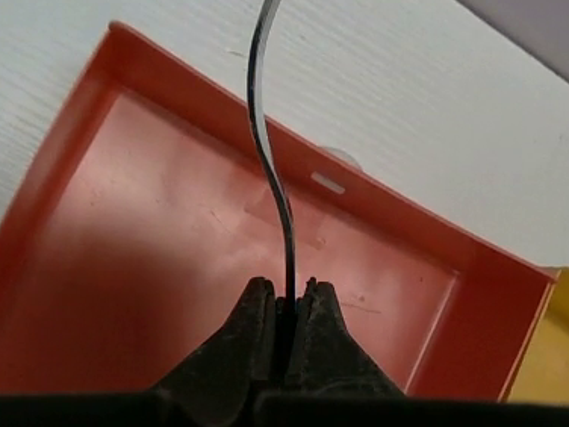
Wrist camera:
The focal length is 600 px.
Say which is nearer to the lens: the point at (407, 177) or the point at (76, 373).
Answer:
The point at (76, 373)
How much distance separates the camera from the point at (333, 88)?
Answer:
Approx. 26.8 cm
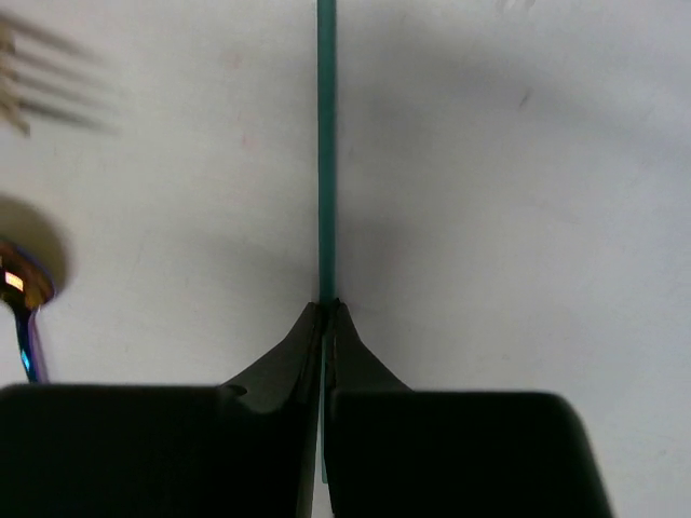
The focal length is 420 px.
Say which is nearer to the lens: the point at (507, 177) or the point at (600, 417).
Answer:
The point at (507, 177)
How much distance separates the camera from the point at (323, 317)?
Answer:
Approx. 13.5 cm
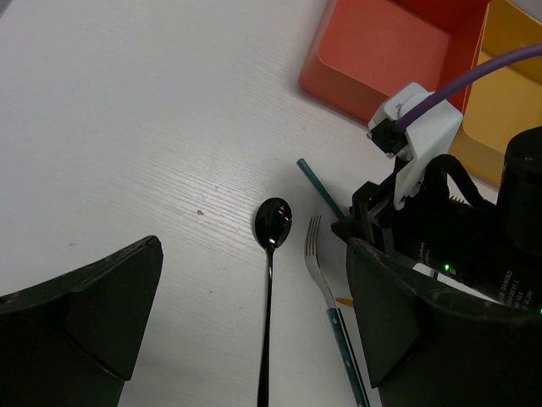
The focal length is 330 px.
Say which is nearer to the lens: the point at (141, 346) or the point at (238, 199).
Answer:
The point at (141, 346)
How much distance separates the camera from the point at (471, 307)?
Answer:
Approx. 7.1 cm
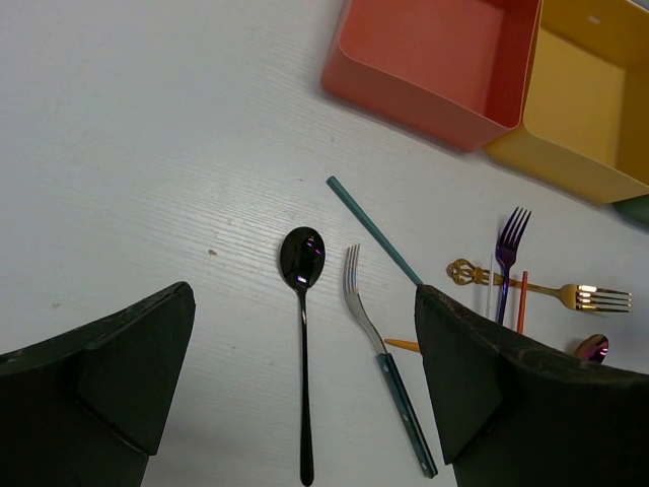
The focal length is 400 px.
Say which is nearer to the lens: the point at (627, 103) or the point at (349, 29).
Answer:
The point at (349, 29)
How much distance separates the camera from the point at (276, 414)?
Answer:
Approx. 32.4 cm
